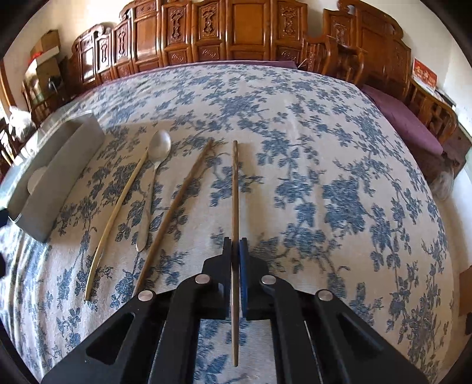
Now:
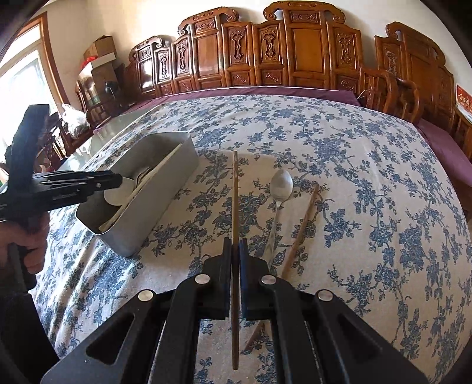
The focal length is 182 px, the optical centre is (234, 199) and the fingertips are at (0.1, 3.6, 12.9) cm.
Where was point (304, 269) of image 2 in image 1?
[181, 234]
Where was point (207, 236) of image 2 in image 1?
[96, 208]
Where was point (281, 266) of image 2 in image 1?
[156, 232]
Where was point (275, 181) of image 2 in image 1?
[153, 141]
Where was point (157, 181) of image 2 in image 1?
[61, 162]
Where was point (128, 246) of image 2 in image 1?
[41, 230]
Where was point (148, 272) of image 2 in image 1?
[55, 253]
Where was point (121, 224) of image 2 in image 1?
[29, 207]
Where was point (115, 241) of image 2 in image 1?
[28, 226]
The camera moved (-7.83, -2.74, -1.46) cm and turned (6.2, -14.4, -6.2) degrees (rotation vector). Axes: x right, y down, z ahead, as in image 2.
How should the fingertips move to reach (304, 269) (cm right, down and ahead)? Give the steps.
In image 1: (181, 234)
Lens distortion: too large to triangulate
Depth by eye ≈ 15.9 cm
Right of the camera ≈ 6.7 cm
Down from the camera ≈ 6.8 cm
From the fingertips = (right, down, depth) - fingertips = (6.7, 6.8, 15.9) - (0.1, 3.6, 12.9) = (6.6, 3.2, 3.0) cm
Between the fingers? no
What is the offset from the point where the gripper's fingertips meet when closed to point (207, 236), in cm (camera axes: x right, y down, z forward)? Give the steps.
In image 1: (96, 208)
Lens distortion: too large to triangulate
Depth by eye ≈ 20.4 cm
Right of the camera = (x - centre x) · depth / focal length = (207 - 234) · 20.4 / 182 = -3.0 cm
Down from the camera = (y - centre y) · depth / focal length = (236 - 199) · 20.4 / 182 = 4.1 cm
From the fingertips = (right, down, depth) - fingertips = (-3.0, 4.1, 20.4) - (0.1, 3.6, 12.9) = (-3.1, 0.5, 7.5) cm
Between the fingers? no
